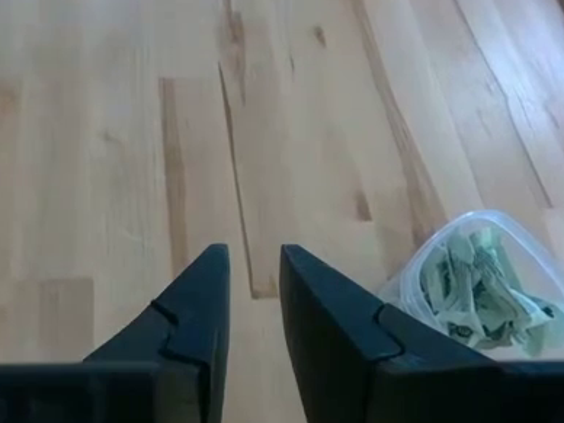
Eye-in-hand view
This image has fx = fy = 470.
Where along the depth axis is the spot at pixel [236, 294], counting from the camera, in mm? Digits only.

271

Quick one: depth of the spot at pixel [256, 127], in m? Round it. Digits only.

0.32

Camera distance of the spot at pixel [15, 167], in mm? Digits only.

258

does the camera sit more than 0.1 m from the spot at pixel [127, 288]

Yes.

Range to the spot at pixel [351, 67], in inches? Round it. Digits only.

14

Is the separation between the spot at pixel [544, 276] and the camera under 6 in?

No.

